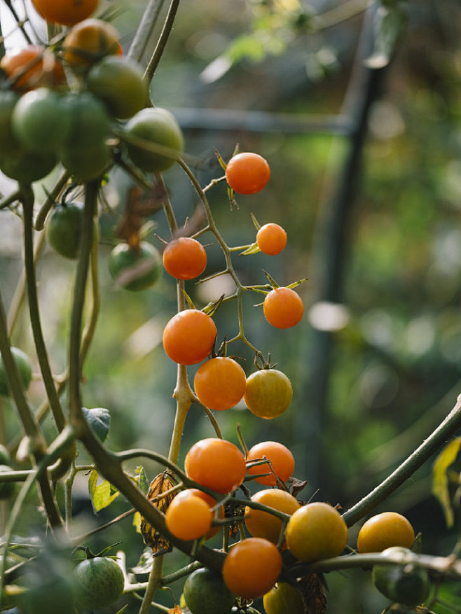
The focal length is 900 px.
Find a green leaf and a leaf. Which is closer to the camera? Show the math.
Green leaf: pixel (101, 492), depth ≈ 44.2 cm
Leaf: pixel (162, 505), depth ≈ 39.7 cm
Comparison: 39.7 < 44.2
Answer: leaf
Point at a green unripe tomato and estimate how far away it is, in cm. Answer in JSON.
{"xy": [154, 136], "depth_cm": 32.9}
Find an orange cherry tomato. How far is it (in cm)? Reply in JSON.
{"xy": [216, 464], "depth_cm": 36.7}
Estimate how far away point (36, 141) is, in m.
0.30
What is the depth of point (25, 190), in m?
0.35
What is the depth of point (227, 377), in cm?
39.6
